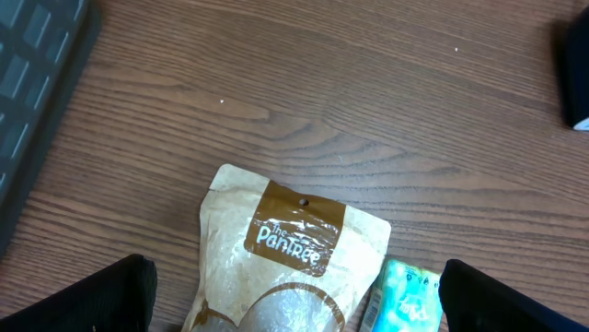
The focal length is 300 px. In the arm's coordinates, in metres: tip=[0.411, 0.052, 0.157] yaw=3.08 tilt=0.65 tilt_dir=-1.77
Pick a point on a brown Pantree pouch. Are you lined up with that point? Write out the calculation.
Brown Pantree pouch: pixel (293, 247)
Where the gripper would land if lowered straight down: (275, 243)
Gap right in the image ≈ 0.013 m
Gap up in the image ≈ -0.003 m
Image right, in the arm's axes = (cos(yaw), sin(yaw)) = (cos(3.08), sin(3.08)) = (-0.998, 0.062)
Image up, in the arm's axes = (-sin(yaw), cos(yaw)) = (-0.062, -0.998)
Move = gap right × image right + gap up × image up = 0.013 × (-0.998, 0.062) + (-0.003) × (-0.062, -0.998) = (-0.013, 0.004) m
Target = tip + move = (0.411, 0.052) + (-0.013, 0.004) = (0.398, 0.056) m
Length of the move = √((-0.013)² + 0.004²) = 0.014 m
Lined up (within 0.02 m)? 0.014 < 0.02, so yes
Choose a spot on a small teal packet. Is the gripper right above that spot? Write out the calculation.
Small teal packet: pixel (403, 310)
Where the gripper would land if lowered straight down: (275, 243)
Gap right in the image ≈ 0.099 m
Gap up in the image ≈ -0.050 m
Image right, in the arm's axes = (cos(yaw), sin(yaw)) = (cos(3.08), sin(3.08)) = (-0.998, 0.062)
Image up, in the arm's axes = (-sin(yaw), cos(yaw)) = (-0.062, -0.998)
Move = gap right × image right + gap up × image up = 0.099 × (-0.998, 0.062) + (-0.050) × (-0.062, -0.998) = (-0.096, 0.056) m
Target = tip + move = (0.411, 0.052) + (-0.096, 0.056) = (0.315, 0.108) m
Length of the move = √((-0.096)² + 0.056²) = 0.111 m
Lined up (within 0.02 m)? 0.111 ≥ 0.02, so no
